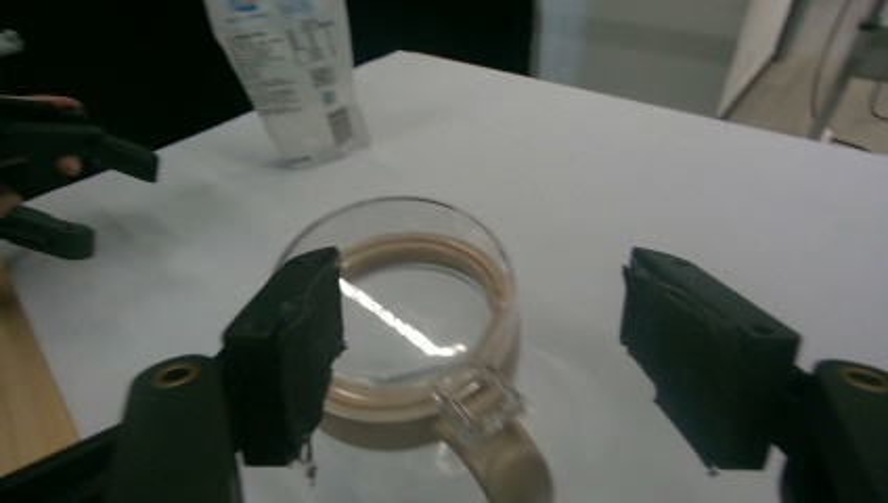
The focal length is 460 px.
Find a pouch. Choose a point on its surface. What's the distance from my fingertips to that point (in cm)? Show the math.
Where the fingertips would meet: pixel (479, 277), depth: about 11.2 cm
Pouch: pixel (287, 72), depth: about 36.5 cm
Ahead = object depth - fingertip depth = 36.5 - 11.2 = 25.3 cm
Right of the fingertips: about -13.4 cm
Down from the fingertips: about -15.0 cm
Straight-line distance = sqrt(ahead^2 + right^2 + down^2) = sqrt(25.3^2 + (-13.4)^2 + (-15.0)^2) = 32.3 cm
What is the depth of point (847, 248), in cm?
27.8
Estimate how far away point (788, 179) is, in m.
0.337
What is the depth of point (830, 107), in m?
1.386
